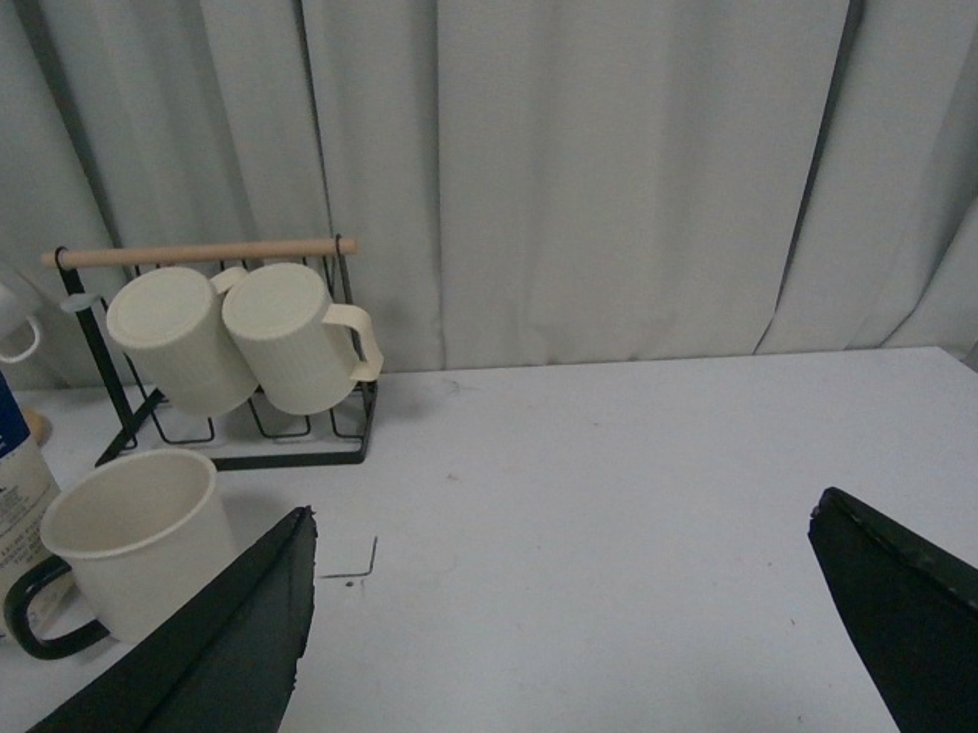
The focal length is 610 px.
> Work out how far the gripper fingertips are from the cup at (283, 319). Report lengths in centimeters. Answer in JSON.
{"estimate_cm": 36}
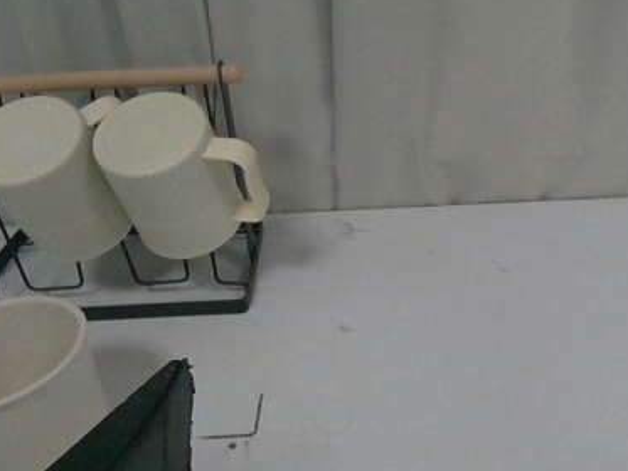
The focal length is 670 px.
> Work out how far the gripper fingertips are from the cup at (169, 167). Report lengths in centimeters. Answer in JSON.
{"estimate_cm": 35}
